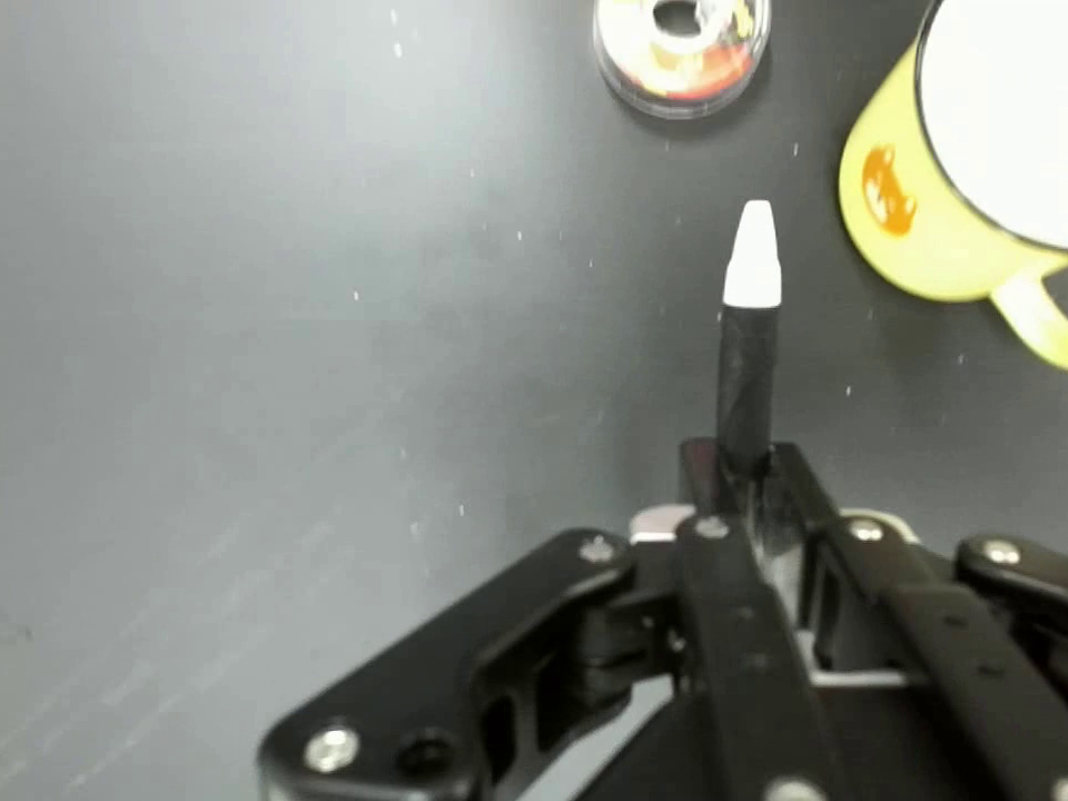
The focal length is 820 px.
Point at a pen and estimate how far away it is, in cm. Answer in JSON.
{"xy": [749, 367], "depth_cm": 16.4}
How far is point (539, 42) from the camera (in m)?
0.316
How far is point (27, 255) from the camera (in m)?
0.300
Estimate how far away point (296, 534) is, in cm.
29.7
